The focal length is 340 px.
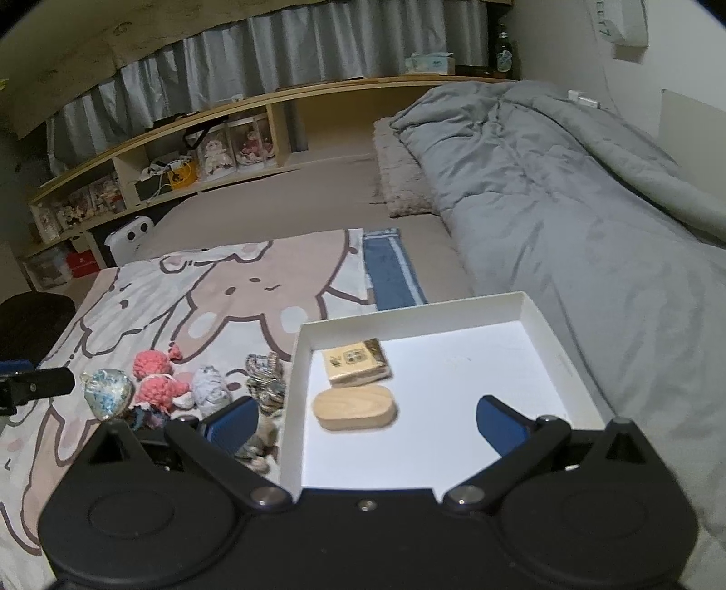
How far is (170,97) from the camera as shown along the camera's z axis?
1.125m

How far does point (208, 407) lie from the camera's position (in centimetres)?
37.9

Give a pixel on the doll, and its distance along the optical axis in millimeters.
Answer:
(157, 376), 398 millimeters

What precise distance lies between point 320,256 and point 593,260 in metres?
0.475

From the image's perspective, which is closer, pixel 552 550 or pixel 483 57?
pixel 552 550

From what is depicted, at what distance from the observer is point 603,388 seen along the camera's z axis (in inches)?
11.46

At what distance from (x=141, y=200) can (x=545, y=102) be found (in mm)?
1503

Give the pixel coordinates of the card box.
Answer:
(356,363)

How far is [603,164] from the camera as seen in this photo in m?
0.534

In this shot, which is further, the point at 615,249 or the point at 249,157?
the point at 249,157

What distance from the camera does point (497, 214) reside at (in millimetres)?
551

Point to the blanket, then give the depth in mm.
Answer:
(136,299), 614 mm

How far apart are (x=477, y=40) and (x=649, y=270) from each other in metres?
1.352

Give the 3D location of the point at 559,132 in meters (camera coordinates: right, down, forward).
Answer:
(0.436, -0.421, 0.607)

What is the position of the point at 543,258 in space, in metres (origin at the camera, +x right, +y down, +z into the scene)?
(0.250, -0.083, 0.439)

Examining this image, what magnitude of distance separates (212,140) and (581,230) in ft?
4.170

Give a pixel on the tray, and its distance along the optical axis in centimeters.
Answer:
(536, 313), 40.6 centimeters

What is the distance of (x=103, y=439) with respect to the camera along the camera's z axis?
6.4 cm

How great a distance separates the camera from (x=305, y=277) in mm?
604

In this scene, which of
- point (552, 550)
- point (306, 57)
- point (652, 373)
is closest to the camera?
point (552, 550)

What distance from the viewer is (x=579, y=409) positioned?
30.5 cm

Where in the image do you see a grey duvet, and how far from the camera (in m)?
[567,181], 0.508 m
